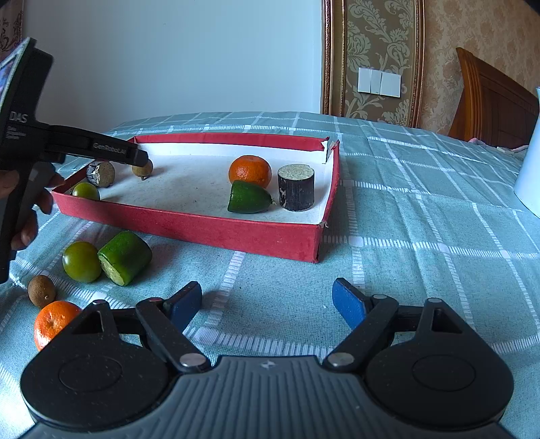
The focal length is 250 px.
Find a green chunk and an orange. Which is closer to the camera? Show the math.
Green chunk: pixel (126, 253), depth ≈ 16.0 cm
Orange: pixel (248, 168), depth ≈ 24.3 cm
Depths: 16.0 < 24.3
Closer: green chunk
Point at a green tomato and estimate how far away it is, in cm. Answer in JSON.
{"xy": [81, 264], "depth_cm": 15.1}
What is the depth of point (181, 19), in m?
0.61
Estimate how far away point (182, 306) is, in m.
0.11
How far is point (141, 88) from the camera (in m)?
0.75
